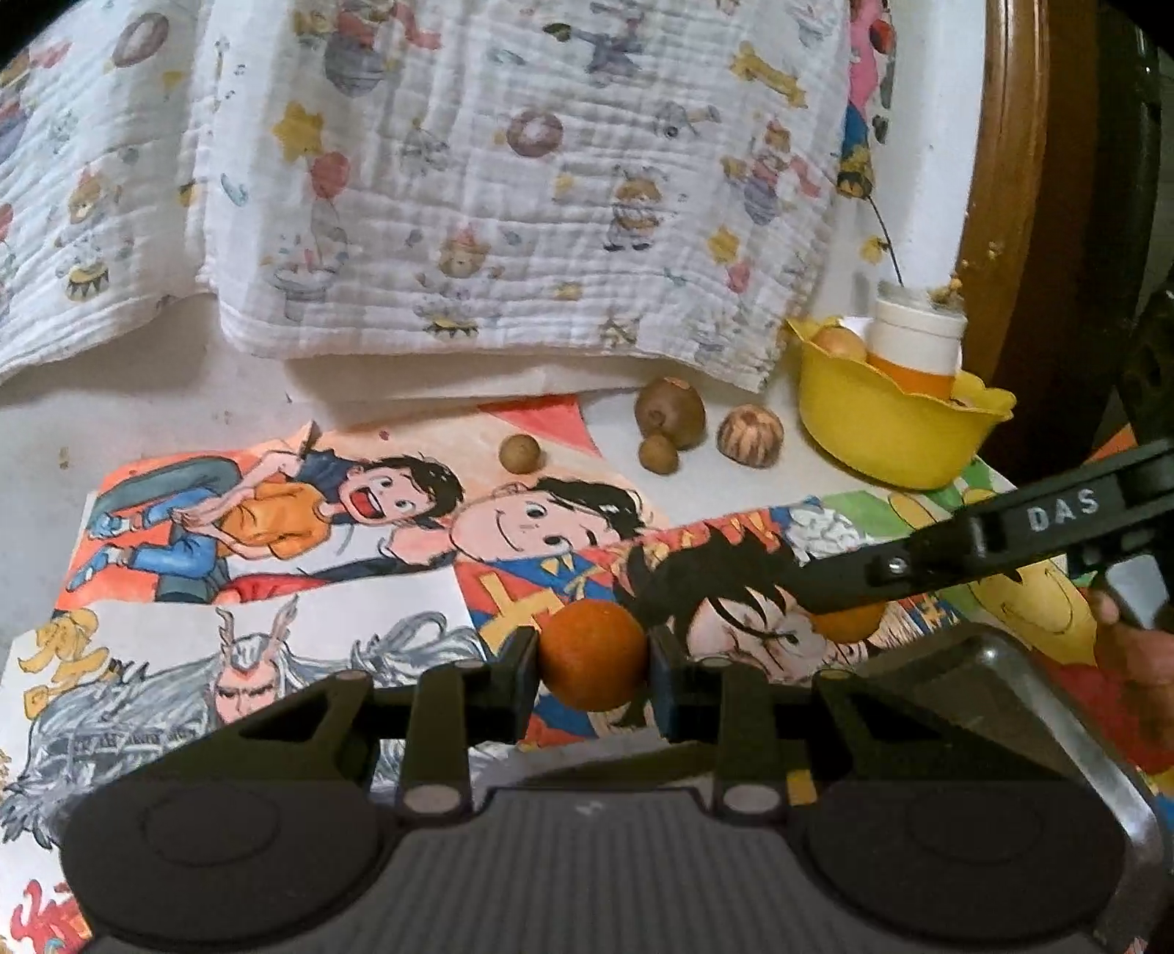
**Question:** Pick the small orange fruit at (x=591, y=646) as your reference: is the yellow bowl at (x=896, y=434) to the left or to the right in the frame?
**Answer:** Right

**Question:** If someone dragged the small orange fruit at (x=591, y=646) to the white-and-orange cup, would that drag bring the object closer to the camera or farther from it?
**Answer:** Farther

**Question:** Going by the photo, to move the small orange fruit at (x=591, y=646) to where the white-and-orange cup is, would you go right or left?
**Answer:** Right

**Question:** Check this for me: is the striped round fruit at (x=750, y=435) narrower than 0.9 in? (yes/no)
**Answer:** No

